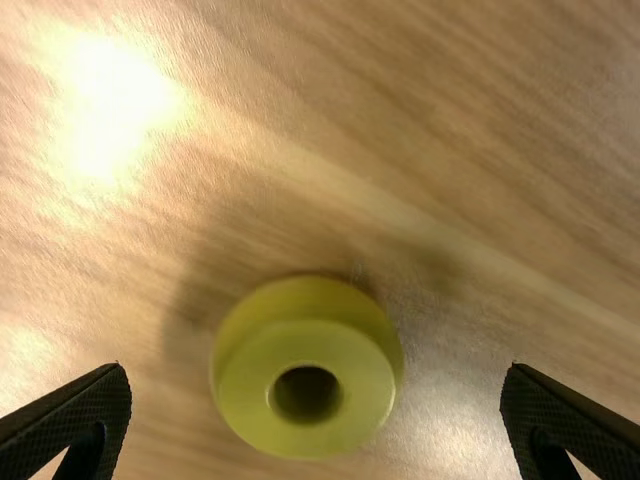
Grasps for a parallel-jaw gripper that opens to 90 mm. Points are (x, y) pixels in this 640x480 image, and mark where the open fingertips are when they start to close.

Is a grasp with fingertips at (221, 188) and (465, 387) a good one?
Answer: No

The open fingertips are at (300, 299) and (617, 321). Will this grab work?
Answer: No

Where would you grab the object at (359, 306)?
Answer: [[177, 352], [434, 343]]

